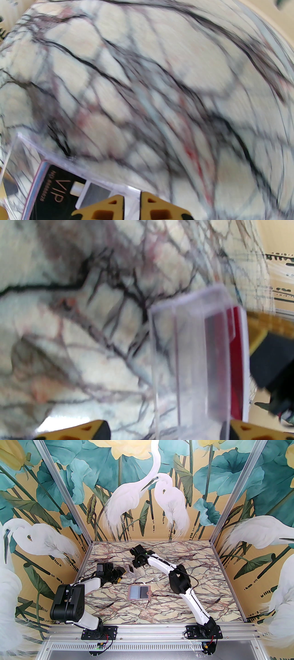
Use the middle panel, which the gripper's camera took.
How far do I need to slide sideways to line up with the red credit card seen at (239,366)? Tell me briefly.
Best guess: 49 mm to the right.

Along the viewing direction, how far away is the red credit card seen at (239,366)? Answer in a sentence.
I'd estimate 104 mm.

Is moving up or moving down in the wrist cam view what aims the gripper at the red credit card seen at (239,366)? Tell me briefly.
Up from the camera's view.

